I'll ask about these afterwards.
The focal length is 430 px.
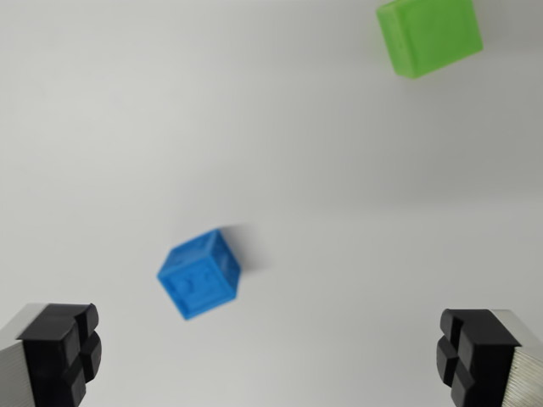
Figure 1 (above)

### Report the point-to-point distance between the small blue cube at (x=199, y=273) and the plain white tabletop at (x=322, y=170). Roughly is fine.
About 15 centimeters.

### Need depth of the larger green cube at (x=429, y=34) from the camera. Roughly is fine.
About 31 centimeters.

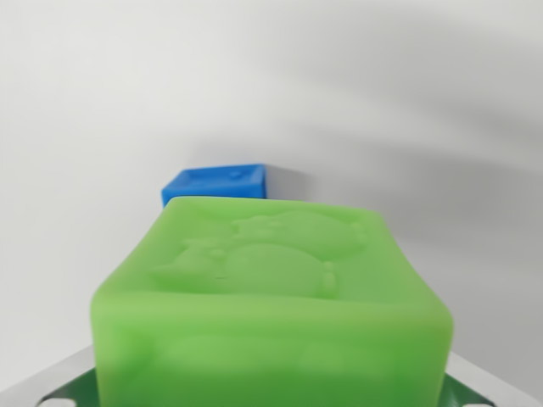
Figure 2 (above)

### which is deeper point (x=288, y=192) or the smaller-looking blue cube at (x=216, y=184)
Point (x=288, y=192).

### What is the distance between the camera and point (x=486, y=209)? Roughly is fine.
About 28 centimeters.

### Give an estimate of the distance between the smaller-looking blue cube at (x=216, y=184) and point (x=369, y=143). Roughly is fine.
About 10 centimeters.

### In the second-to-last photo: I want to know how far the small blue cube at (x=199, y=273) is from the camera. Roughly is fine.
About 39 centimeters.

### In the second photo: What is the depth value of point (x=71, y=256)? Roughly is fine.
About 30 centimeters.

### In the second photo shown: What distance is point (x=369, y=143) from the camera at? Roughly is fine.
About 27 centimeters.

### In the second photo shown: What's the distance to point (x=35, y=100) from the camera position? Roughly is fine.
About 27 centimeters.

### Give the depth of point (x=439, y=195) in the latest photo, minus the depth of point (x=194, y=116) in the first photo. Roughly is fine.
-10 centimeters.

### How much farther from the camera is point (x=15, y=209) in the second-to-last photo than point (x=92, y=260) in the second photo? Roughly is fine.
12 centimeters.

